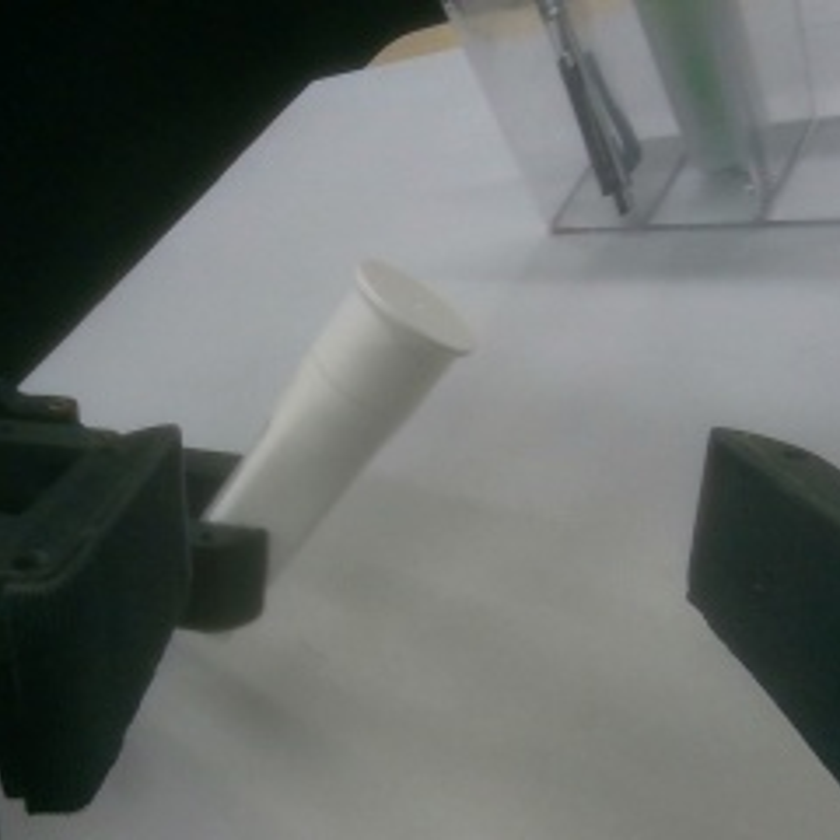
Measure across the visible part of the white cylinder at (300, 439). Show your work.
True size: about 6.2 cm
Endpoints: (228, 524), (429, 291)
Size in pixels = sqrt((429 - 228)^2 + (524 - 291)^2) = 308 px
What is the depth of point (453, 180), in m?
0.380
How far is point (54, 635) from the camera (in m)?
0.064
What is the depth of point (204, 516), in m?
0.160
